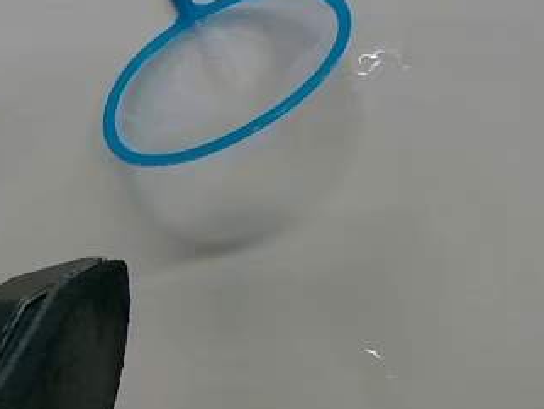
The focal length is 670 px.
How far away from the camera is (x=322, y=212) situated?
175mm

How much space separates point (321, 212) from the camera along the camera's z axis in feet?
0.574

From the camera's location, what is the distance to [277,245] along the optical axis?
172 mm

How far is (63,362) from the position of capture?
0.070 m

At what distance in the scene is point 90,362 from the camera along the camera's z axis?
7.9cm

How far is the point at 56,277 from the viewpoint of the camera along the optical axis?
7.8 cm

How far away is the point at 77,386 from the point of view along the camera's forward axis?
0.242ft

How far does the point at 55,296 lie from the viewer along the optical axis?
0.073 meters

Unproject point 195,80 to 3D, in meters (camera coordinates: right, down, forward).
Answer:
(-0.022, -0.035, 0.199)

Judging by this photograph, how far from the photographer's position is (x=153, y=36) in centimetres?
20.4

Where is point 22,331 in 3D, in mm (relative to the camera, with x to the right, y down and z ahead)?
(-25, 13, 67)
